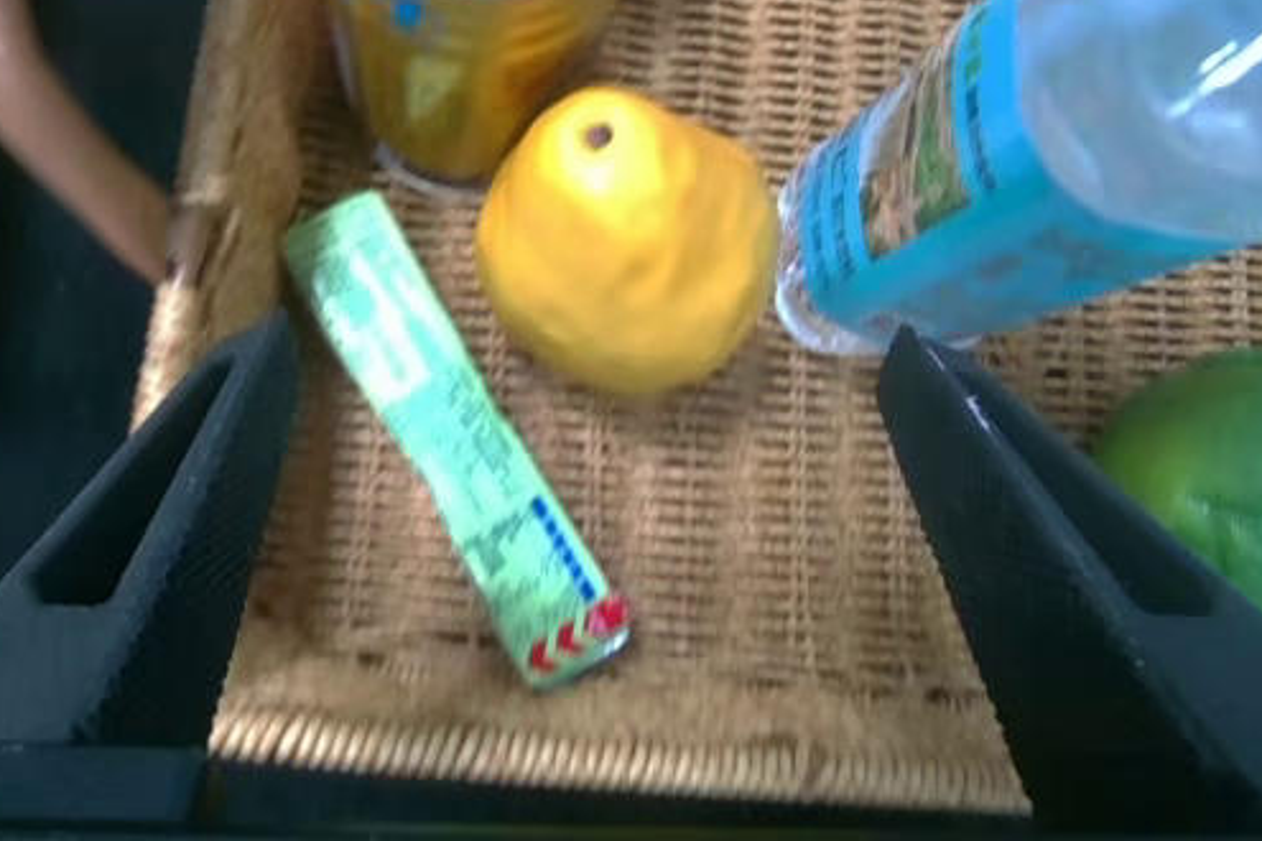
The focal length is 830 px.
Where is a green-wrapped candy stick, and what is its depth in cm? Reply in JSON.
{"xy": [447, 442], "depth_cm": 19.9}
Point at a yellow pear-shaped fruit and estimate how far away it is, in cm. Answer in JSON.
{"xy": [628, 238], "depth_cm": 16.6}
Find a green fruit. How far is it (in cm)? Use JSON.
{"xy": [1235, 498], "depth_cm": 18.4}
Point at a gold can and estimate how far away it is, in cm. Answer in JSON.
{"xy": [475, 29], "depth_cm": 15.6}
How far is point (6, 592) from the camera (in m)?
0.082
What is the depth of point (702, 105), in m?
0.248
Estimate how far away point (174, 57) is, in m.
0.239
